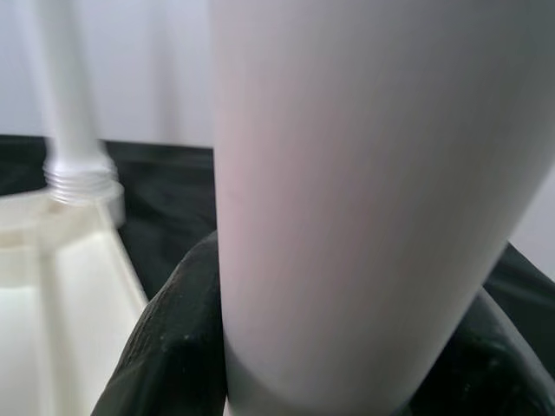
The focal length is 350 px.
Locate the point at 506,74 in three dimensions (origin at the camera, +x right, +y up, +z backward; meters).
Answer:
(0.026, 0.014, -0.040)

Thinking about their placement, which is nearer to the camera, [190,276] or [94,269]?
[190,276]

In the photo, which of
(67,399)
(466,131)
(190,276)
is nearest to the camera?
(466,131)

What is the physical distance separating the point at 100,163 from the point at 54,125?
44 mm

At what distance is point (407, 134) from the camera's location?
0.145ft

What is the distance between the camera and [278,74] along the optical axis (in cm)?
4.5

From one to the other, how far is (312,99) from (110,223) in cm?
28.5

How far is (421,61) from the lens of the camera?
0.132 ft

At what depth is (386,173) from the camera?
0.153 feet

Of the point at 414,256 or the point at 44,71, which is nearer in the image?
the point at 414,256

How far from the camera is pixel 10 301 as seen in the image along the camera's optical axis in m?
0.218

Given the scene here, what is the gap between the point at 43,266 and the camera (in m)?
0.247

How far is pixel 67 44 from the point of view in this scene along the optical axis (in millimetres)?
258

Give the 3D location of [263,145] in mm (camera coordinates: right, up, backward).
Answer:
(-2, 8, -50)

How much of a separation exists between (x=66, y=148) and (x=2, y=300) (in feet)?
0.408

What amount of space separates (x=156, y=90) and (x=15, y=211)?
0.247 meters

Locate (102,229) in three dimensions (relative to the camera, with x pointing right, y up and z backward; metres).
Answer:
(-0.136, -0.024, -0.274)

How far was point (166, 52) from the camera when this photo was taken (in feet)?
1.471

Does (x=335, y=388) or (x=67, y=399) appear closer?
(x=335, y=388)

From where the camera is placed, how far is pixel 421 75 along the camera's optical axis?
0.135 feet

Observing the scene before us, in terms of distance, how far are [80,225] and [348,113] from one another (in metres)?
0.288

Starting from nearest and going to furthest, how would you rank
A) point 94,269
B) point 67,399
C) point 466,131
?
point 466,131, point 67,399, point 94,269

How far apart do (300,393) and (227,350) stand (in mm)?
14
